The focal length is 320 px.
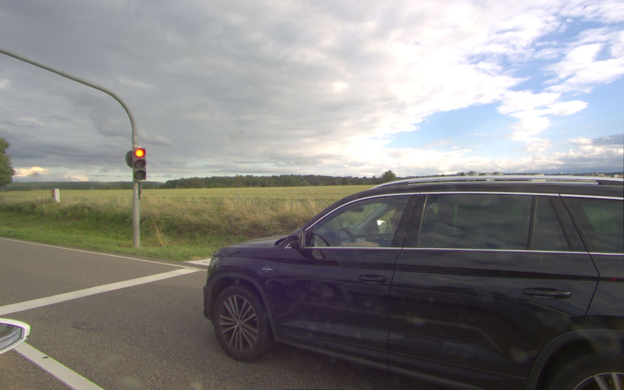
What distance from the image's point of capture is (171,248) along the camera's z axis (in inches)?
430

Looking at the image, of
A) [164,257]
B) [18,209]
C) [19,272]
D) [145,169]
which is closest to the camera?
[19,272]

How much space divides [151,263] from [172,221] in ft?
25.3

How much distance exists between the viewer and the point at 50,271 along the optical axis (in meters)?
7.20

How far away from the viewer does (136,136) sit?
11445 millimetres

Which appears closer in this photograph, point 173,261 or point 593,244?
point 593,244

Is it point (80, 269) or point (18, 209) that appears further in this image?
point (18, 209)

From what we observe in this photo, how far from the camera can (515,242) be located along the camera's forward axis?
7.27ft

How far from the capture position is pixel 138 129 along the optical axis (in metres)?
11.6

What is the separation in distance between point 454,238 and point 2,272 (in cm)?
932

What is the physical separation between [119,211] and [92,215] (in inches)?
155

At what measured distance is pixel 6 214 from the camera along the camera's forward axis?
28.1 m

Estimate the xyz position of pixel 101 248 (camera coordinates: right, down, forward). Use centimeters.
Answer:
(-708, 153, 1071)

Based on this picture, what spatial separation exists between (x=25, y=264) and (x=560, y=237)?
10727mm

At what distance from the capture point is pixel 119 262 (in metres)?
8.17

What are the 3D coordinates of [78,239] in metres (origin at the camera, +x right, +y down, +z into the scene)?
(-9.75, 1.55, 13.29)

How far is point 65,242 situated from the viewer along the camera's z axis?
12.4 m

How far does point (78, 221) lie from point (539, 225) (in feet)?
80.2

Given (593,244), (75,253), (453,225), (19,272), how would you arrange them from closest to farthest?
(593,244) → (453,225) → (19,272) → (75,253)

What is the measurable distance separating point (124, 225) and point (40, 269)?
11049 millimetres

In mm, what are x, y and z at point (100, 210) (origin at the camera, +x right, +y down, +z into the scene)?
(-13227, 553, 19958)

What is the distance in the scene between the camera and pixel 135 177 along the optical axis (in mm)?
11353
